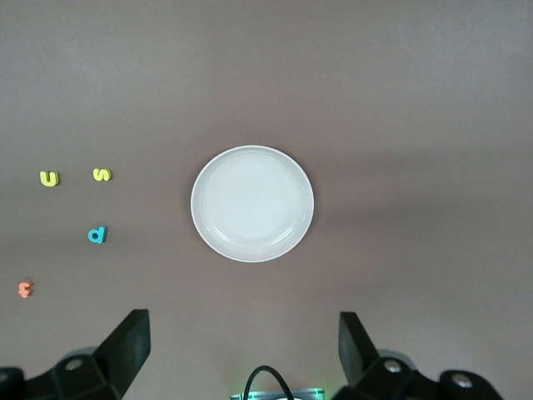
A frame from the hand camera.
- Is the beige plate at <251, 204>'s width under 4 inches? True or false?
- False
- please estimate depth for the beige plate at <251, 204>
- 53.9 centimetres
